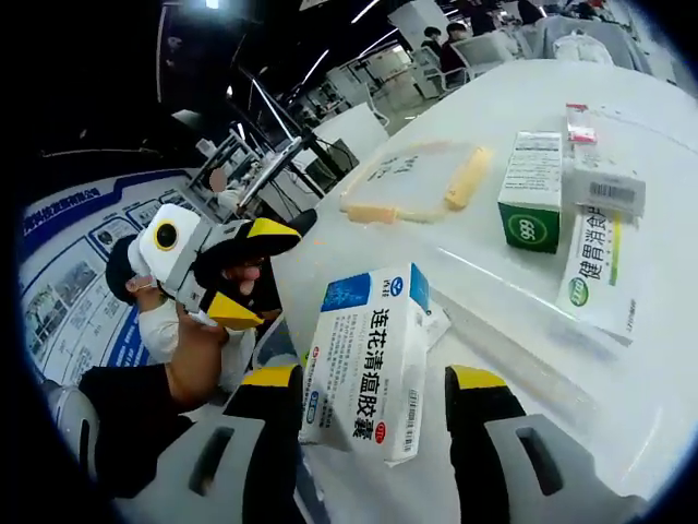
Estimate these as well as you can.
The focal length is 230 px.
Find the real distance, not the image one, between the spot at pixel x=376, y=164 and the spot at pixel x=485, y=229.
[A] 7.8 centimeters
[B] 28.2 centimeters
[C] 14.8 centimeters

B

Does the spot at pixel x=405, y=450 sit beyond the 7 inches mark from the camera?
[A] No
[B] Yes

A

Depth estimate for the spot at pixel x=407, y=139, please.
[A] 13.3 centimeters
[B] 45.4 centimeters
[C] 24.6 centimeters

B

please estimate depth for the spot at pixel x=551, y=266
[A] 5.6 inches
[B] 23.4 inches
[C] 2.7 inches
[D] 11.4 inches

A

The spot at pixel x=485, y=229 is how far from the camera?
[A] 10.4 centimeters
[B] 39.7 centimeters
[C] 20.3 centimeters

C

